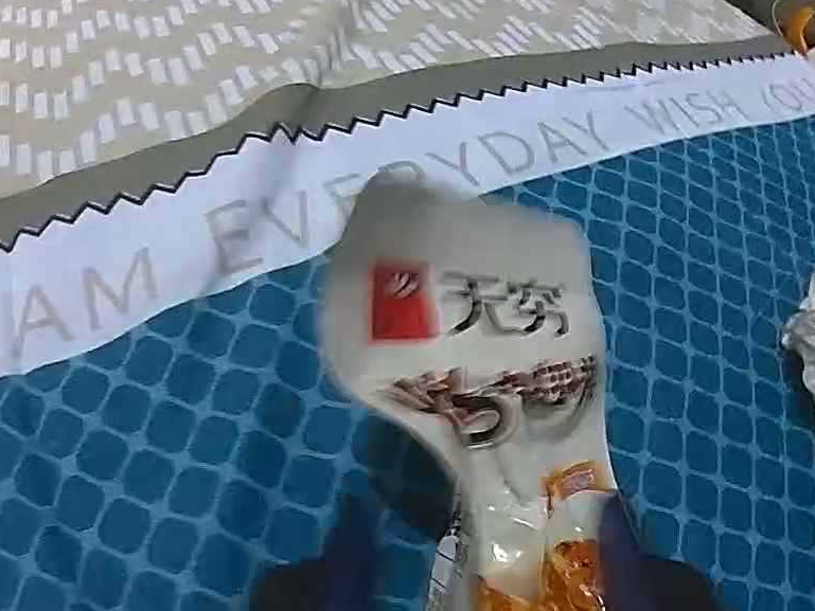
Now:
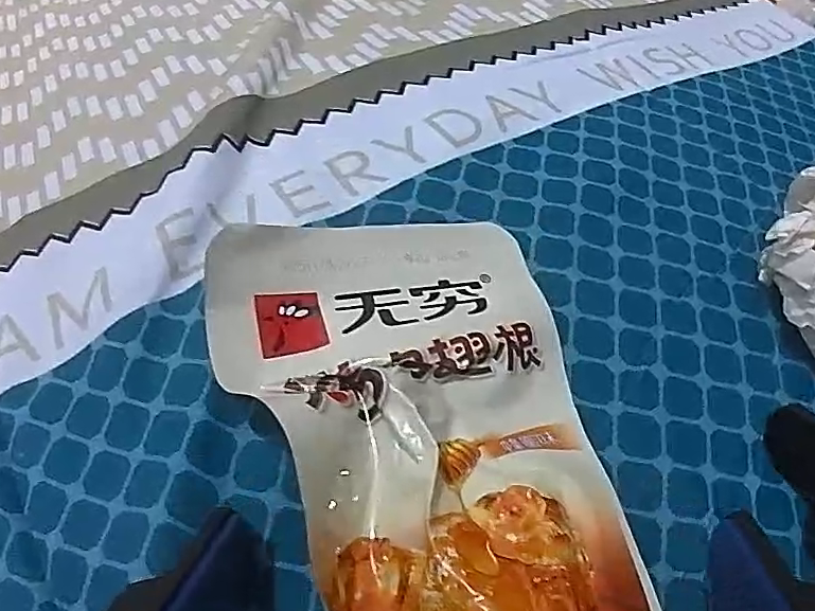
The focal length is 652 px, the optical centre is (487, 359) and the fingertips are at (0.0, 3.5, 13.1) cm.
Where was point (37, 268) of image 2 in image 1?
[71, 238]
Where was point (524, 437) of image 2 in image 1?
[574, 475]
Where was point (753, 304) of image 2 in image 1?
[768, 369]
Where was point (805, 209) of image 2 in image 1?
out of view
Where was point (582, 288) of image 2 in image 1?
[622, 336]
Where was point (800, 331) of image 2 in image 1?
out of view
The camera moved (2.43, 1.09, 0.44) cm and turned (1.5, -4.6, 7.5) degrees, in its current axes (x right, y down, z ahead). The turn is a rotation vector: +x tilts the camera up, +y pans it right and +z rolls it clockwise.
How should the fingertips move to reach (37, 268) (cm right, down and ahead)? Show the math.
Same point in image 1: (71, 238)
Lens distortion: too large to triangulate
Depth by eye: about 14.6 cm
Right of the camera: about -12.3 cm
Down from the camera: about -2.5 cm
Offset = (right, down, depth) - fingertips = (-12.3, -2.5, 14.6) - (0.0, 3.5, 13.1) = (-12.3, -6.0, 1.5) cm
Would the fingertips close on that exact spot? no
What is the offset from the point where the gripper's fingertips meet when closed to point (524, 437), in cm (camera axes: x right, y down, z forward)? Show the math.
Same point in image 1: (574, 475)
Lens distortion: small
Without the rotation = (574, 475) rotated by (-1.5, 4.6, -7.5) degrees = (644, 478)
Disparity in x = 644 - 524 = 120 px
Pixels from centre = 644 - 487 = 157 px
Depth = (focal length * move right - pixels from centre * move ahead) / disparity = (652 * 2.43 - 157 * 0.44) / 120 = (1584.36 - 69.08) / 120 = 1515.28 / 120 = 12.6 cm
Right of the camera = (x - centre x) * depth / focal length = (524 - 487) * 12.6 / 652 = 0.7 cm
Down from the camera = (y - centre y) * depth / focal length = (437 - 359) * 12.6 / 652 = 1.5 cm
Offset = (right, down, depth) - fingertips = (0.7, 1.5, 12.6) - (0.0, 3.5, 13.1) = (0.7, -2.0, -0.5) cm
Would the fingertips close on that exact spot? no
